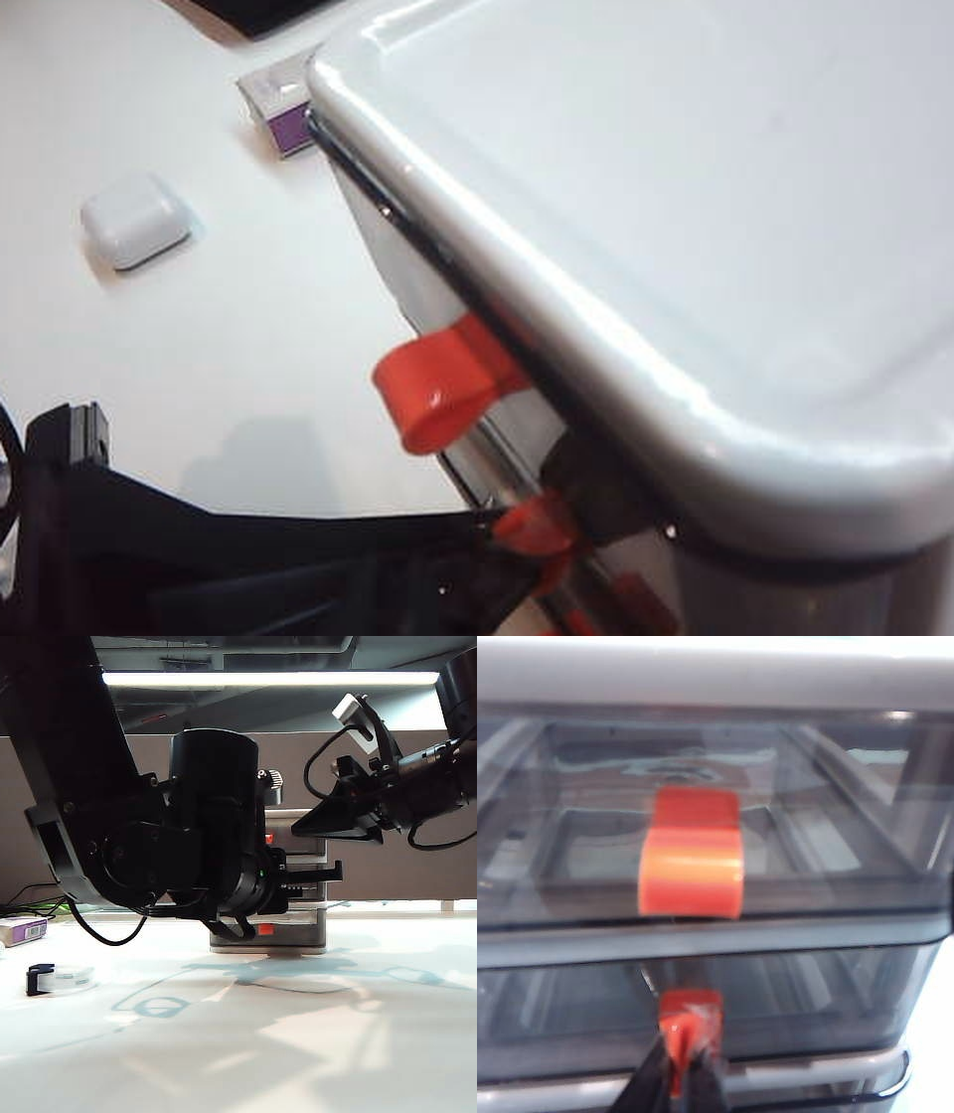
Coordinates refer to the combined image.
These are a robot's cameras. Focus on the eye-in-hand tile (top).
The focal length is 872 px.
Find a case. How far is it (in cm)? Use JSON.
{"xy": [135, 220], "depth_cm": 40.3}
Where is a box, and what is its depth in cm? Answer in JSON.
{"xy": [281, 104], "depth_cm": 43.9}
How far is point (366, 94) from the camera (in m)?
0.15
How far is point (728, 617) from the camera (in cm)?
9.8
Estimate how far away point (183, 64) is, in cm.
57.2
